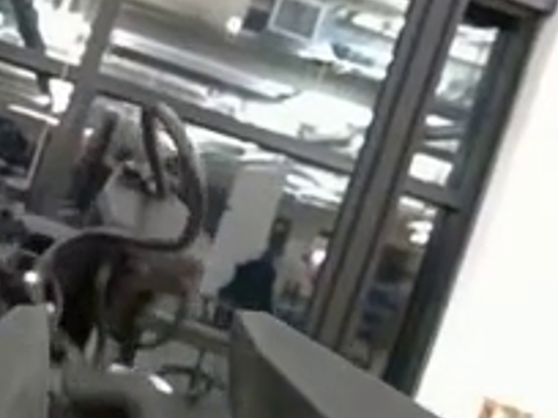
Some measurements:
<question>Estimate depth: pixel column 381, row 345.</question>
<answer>395.1 cm</answer>
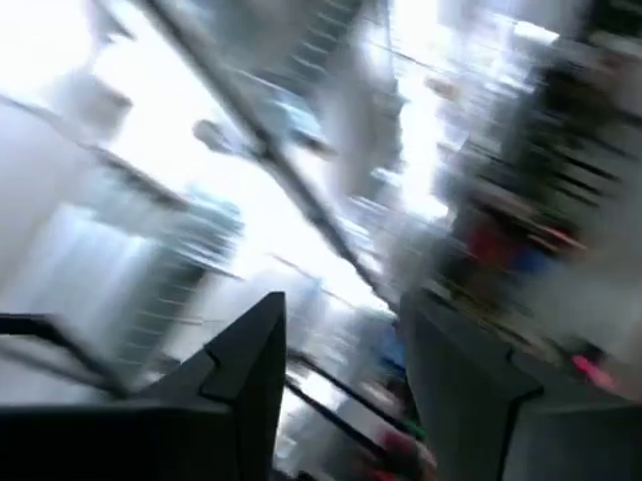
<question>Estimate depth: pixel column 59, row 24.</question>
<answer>135.2 cm</answer>
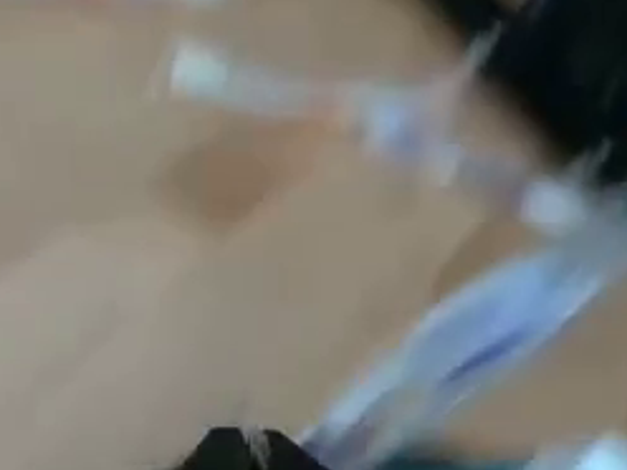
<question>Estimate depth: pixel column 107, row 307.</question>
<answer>34.5 cm</answer>
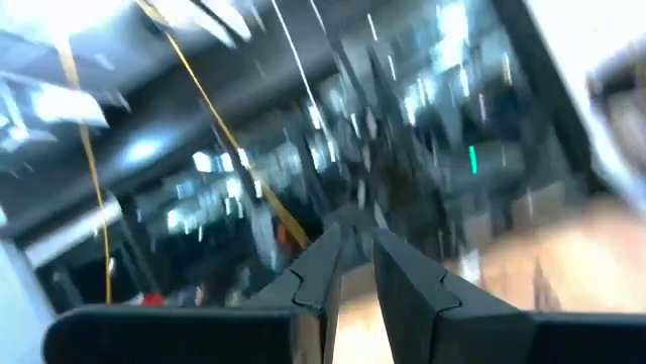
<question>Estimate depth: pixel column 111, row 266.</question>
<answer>372.2 cm</answer>
